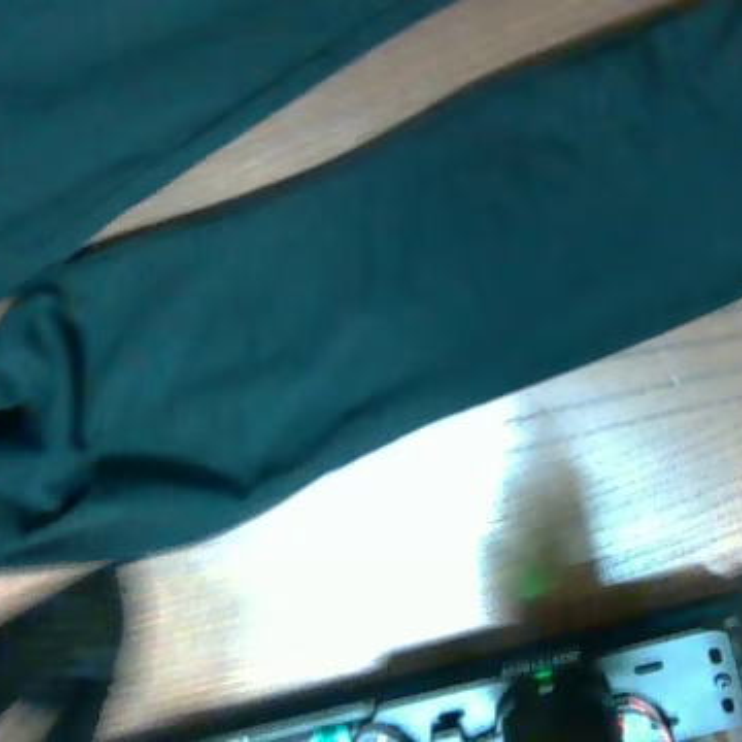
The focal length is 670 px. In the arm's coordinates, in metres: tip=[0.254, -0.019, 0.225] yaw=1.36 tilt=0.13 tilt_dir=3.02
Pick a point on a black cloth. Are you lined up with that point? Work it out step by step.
Black cloth: at (598, 196)
Where the gripper would land: (439, 293)
Error right in the image ≈ 0.072 m
Error up in the image ≈ 0.046 m
Image right, in the arm's axes = (cos(yaw), sin(yaw)) = (cos(1.36), sin(1.36)) = (0.209, 0.978)
Image up, in the arm's axes = (-sin(yaw), cos(yaw)) = (-0.978, 0.209)
Move = error right · image right + error up · image up = 0.072 · (0.209, 0.978) + 0.046 · (-0.978, 0.209) = (-0.030, 0.080) m
New position = tip + move = (0.254, -0.019) + (-0.030, 0.080) = (0.224, 0.061) m
Length of the move = √((-0.030)² + 0.080²) = 0.085 m
Lined up (within 0.02 m)? 0.085 ≥ 0.02, so no
